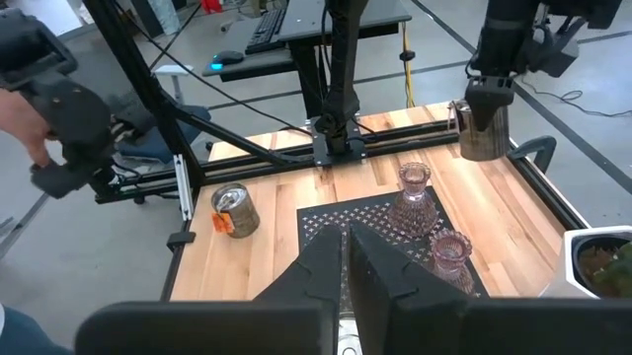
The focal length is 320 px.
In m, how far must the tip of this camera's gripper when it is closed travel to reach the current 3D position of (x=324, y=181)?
0.643

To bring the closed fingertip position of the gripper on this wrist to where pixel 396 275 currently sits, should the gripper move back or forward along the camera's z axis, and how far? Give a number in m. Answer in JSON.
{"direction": "back", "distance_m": 0.041}

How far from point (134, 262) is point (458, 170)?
5.803ft

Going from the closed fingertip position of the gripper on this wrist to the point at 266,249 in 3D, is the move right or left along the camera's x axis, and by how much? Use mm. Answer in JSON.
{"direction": "left", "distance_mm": 104}

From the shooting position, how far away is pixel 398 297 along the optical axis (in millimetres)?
60

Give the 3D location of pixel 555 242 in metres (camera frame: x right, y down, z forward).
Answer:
(0.415, 0.108, 0.543)

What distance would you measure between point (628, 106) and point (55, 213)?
3.909 m

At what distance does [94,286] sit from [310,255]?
6.858 feet

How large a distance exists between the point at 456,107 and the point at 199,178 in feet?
2.003

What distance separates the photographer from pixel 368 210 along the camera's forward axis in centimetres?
48.9

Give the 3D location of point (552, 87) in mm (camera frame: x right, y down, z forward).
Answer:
(1752, -675, 2320)

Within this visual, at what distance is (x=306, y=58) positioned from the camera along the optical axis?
3.687ft

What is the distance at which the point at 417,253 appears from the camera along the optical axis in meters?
0.422

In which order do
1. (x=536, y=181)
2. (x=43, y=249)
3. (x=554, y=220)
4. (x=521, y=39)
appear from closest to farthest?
(x=521, y=39) → (x=554, y=220) → (x=536, y=181) → (x=43, y=249)

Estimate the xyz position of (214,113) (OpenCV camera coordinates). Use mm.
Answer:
(-849, -566, 2760)

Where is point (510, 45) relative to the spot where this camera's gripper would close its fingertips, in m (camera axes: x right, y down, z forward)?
(0.242, -0.190, 0.298)

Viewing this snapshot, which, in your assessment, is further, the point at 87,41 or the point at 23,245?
the point at 23,245

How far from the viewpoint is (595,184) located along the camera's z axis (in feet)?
5.372

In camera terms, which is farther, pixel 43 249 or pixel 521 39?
pixel 43 249

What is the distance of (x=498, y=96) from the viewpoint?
403mm

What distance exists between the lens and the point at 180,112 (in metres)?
0.685

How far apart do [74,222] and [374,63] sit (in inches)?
107.40

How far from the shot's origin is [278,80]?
3030 millimetres

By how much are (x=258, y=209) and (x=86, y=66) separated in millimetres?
1702

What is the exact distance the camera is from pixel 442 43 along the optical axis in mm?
3095

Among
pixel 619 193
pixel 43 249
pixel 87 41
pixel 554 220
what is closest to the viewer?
pixel 554 220

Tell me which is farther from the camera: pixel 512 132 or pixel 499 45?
pixel 512 132
